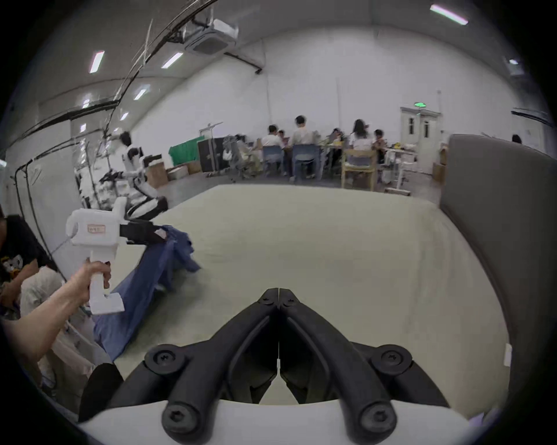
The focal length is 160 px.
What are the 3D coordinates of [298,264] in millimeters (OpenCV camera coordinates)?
(65, 137, 525)

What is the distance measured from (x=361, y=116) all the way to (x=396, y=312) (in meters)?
5.854

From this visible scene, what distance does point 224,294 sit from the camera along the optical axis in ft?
1.437

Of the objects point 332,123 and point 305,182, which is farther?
point 332,123

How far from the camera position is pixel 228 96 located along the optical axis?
5560mm

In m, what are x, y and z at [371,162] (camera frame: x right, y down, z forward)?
(1.569, -1.010, 2.381)

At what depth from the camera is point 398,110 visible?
3514 millimetres

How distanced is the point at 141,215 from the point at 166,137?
9371mm

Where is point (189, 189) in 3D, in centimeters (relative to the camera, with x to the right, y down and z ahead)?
(-251.6, -95.6, 416.1)

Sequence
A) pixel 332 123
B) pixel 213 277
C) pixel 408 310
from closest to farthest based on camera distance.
pixel 408 310 < pixel 213 277 < pixel 332 123

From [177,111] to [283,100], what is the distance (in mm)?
6509

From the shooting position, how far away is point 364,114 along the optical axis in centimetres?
410.3

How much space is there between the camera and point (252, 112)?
559.6 cm

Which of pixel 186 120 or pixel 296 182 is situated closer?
pixel 296 182

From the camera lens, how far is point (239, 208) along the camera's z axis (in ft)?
3.329

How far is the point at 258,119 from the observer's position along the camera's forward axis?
5650mm

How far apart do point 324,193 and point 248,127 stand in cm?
633.1

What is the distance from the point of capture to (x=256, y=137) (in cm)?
607.9

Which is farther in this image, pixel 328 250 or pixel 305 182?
pixel 305 182

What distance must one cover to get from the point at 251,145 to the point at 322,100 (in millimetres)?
2954

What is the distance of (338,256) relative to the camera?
1.763 feet

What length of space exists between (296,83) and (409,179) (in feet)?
15.812

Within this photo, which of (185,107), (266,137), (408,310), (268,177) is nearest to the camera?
(408,310)
